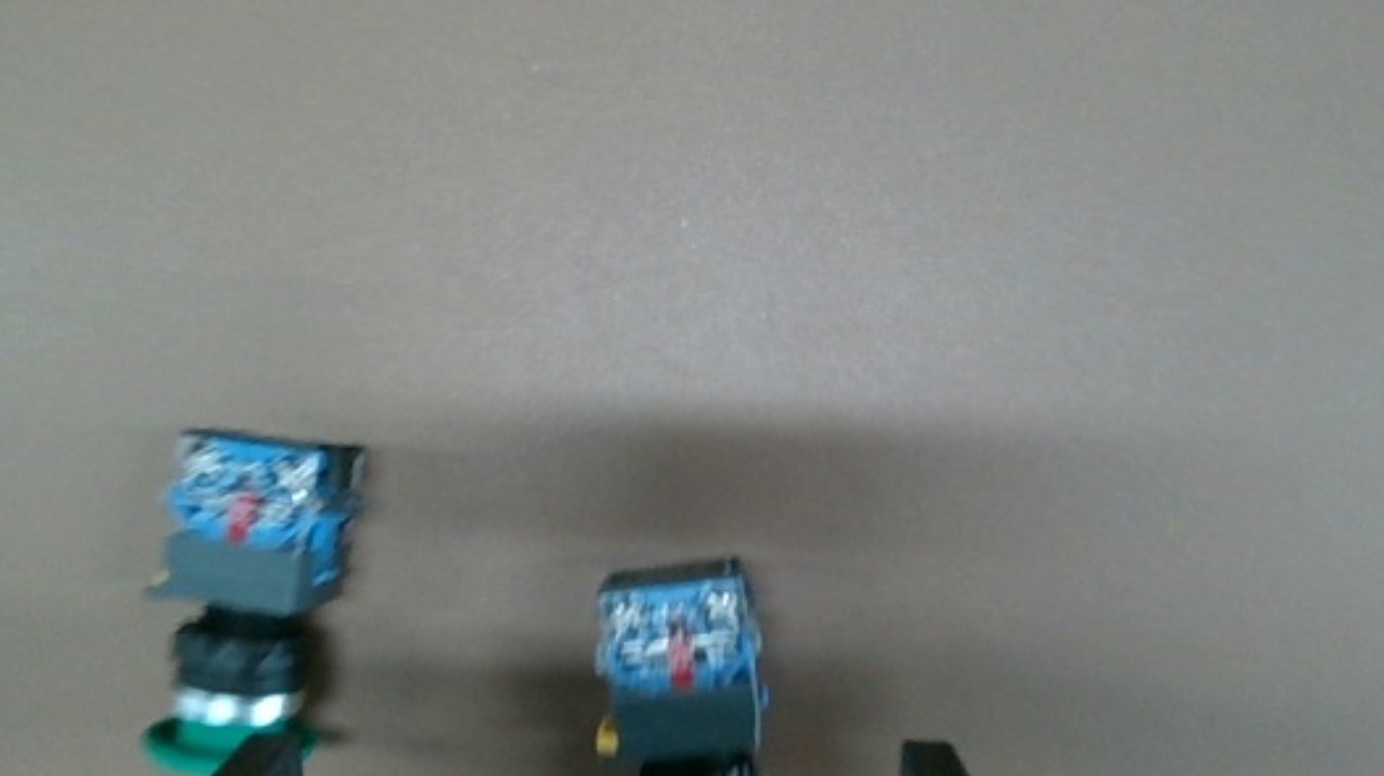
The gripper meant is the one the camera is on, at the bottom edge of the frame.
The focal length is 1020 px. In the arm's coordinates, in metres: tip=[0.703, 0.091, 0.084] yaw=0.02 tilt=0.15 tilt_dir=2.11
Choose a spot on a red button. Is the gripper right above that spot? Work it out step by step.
Red button: pixel (690, 748)
Going straight down, the gripper lands at: (648, 669)
Gap right in the image ≈ 0.009 m
Gap up in the image ≈ -0.018 m
Image right, in the arm's axes = (cos(yaw), sin(yaw)) = (cos(0.02), sin(0.02)) = (1.000, 0.020)
Image up, in the arm's axes = (-sin(yaw), cos(yaw)) = (-0.020, 1.000)
Move = gap right * image right + gap up * image up = 0.009 * (1.000, 0.020) + (-0.018) * (-0.020, 1.000) = (0.009, -0.018) m
Goal = tip + move = (0.703, 0.091) + (0.009, -0.018) = (0.712, 0.073) m
Length of the move = sqrt(0.009^2 + (-0.018)^2) = 0.02012 m
Lined up (within 0.02 m)? 0.02012 >= 0.02, so no
